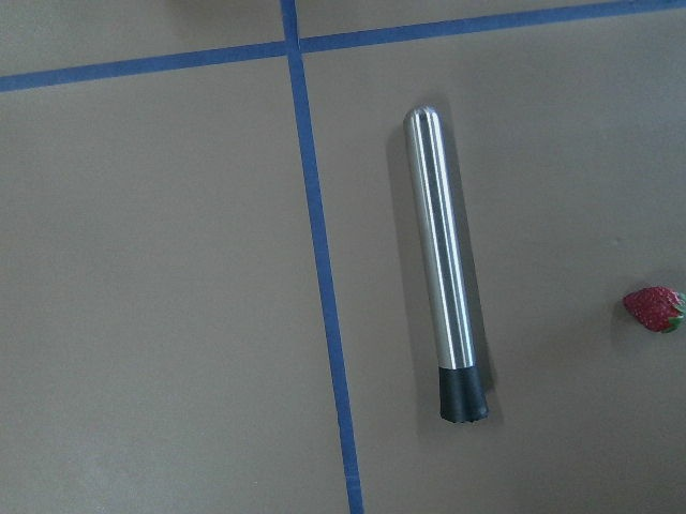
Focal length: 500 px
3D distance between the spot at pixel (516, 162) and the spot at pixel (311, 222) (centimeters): 14.6
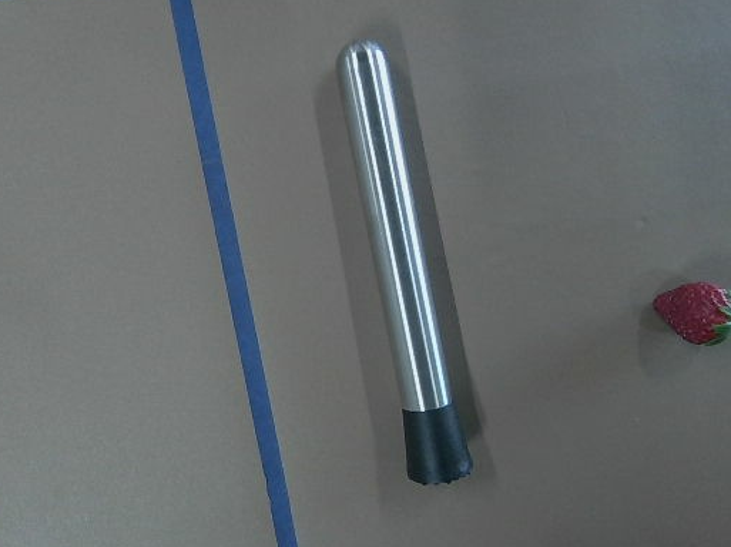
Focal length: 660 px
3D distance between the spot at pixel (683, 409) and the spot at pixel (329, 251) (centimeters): 20.1
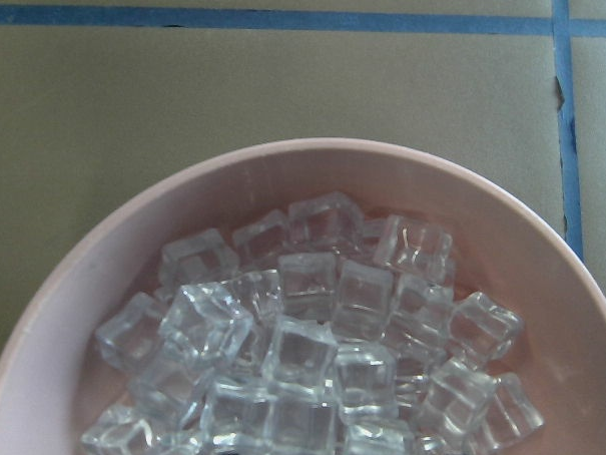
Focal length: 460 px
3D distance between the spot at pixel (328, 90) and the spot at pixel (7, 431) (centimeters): 19.6
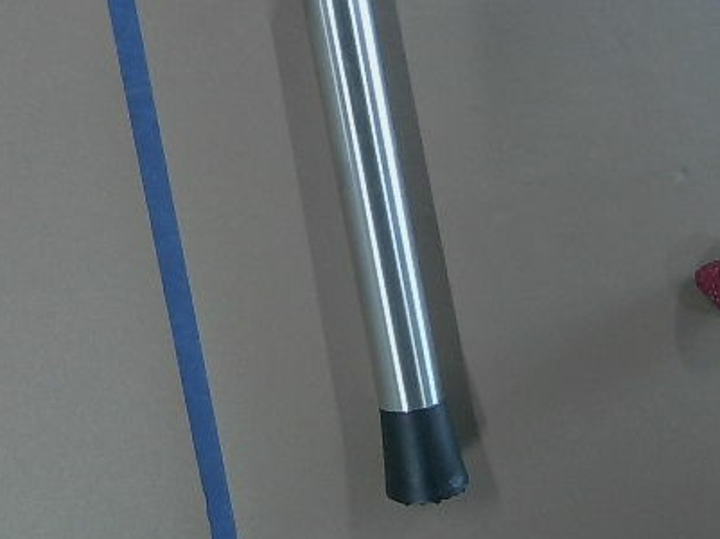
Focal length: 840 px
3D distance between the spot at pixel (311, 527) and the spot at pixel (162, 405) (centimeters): 7.7
